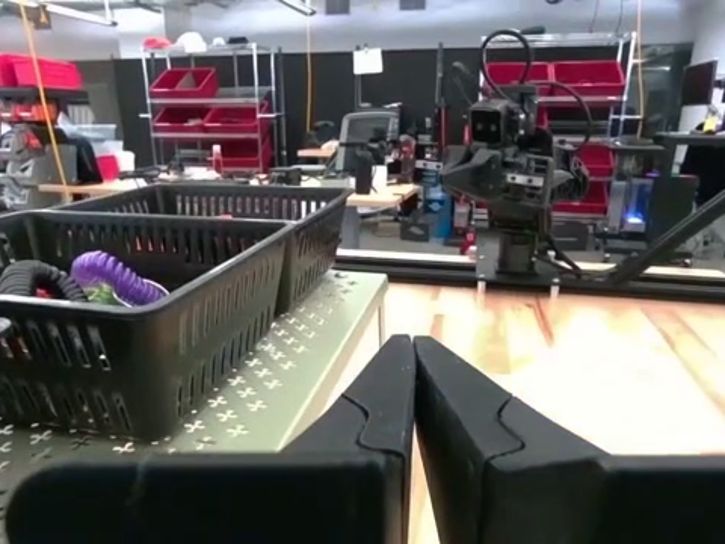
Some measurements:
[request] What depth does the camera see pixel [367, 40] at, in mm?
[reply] 4563 millimetres.
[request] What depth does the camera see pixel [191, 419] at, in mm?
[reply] 171 millimetres.
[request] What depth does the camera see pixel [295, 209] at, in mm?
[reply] 336 millimetres.
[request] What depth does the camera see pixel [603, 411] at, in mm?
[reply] 436 millimetres.
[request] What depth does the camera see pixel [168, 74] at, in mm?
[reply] 4808 millimetres.
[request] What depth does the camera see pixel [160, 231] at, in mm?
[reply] 242 millimetres.
